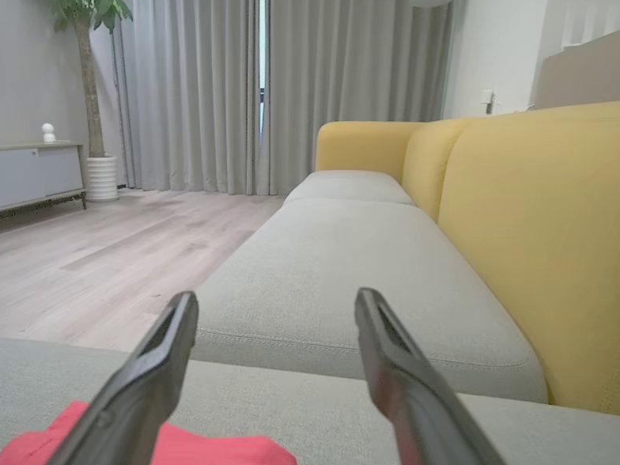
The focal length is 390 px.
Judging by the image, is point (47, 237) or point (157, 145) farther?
point (157, 145)

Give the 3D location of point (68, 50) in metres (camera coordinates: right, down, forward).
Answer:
(-1.883, -1.429, 2.984)

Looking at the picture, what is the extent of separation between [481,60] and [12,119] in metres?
2.951

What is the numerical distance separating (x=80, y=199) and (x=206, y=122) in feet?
4.236

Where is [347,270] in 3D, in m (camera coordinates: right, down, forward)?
(0.069, 0.073, 0.734)

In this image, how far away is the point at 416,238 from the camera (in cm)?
101.8

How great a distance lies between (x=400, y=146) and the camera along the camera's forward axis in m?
2.599

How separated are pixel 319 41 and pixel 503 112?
1.963 m

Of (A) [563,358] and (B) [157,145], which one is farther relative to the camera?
(B) [157,145]

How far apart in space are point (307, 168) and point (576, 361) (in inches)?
125.06

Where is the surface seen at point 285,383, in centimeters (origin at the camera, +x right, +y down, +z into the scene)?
(-2.5, 15.4, 38.2)

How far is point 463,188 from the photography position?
3.989ft

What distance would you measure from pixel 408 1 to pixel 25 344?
3560mm

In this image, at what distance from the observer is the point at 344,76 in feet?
11.129

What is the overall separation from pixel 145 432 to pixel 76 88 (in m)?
3.753

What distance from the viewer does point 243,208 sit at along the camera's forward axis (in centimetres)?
306.0

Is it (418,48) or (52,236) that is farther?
(418,48)

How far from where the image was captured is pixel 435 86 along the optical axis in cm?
334.6

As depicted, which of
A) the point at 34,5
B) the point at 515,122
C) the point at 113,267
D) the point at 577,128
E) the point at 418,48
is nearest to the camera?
the point at 577,128

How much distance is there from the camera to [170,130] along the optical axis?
142.85 inches

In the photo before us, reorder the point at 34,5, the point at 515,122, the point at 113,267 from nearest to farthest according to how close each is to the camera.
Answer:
the point at 515,122 < the point at 113,267 < the point at 34,5

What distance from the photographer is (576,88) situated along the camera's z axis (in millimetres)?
1292

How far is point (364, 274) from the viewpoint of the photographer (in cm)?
72.5
